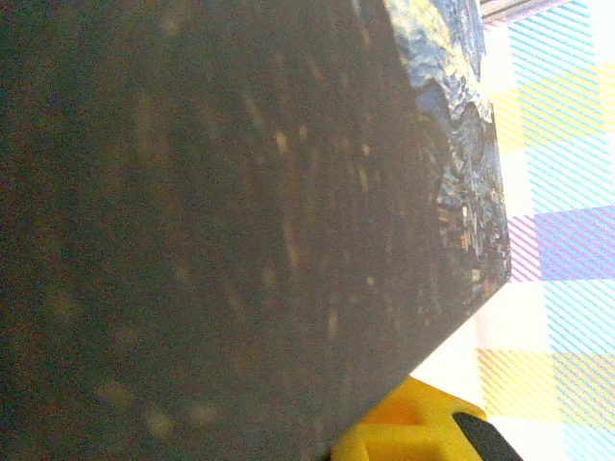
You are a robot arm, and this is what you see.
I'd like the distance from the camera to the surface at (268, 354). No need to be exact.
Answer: About 2 in.
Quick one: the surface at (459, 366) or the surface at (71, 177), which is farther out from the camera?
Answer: The surface at (459, 366).
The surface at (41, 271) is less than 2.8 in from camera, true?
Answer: Yes.
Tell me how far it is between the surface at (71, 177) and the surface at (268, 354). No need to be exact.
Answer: About 1 in.
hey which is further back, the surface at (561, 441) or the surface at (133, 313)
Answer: The surface at (561, 441).
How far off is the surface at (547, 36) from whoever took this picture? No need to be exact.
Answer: About 19 in.
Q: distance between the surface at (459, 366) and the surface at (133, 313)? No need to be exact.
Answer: About 16 in.
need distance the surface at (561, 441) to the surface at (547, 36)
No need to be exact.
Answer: About 20 in.
